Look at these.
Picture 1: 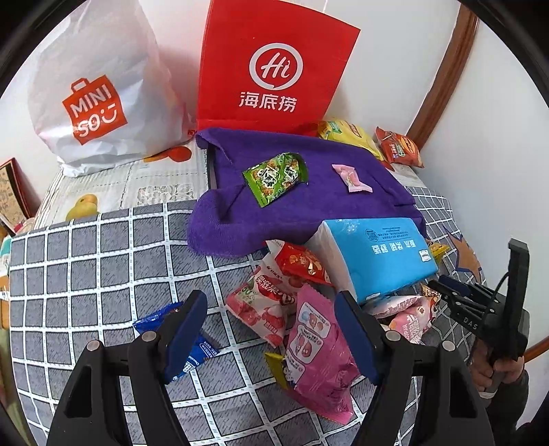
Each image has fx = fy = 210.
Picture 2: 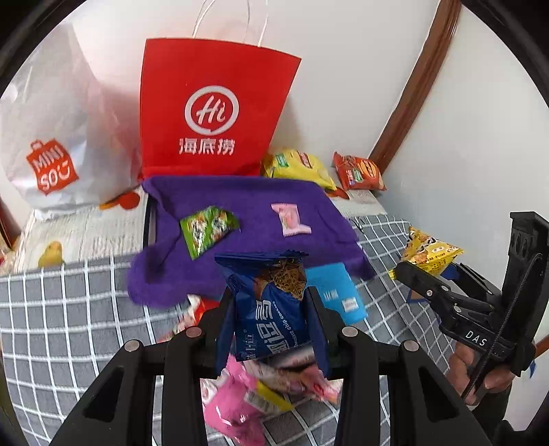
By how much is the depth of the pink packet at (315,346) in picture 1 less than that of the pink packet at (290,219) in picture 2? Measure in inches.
8.9 inches.
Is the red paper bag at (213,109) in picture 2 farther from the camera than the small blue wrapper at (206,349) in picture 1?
Yes.
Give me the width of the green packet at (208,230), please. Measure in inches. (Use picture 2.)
2.1 inches.
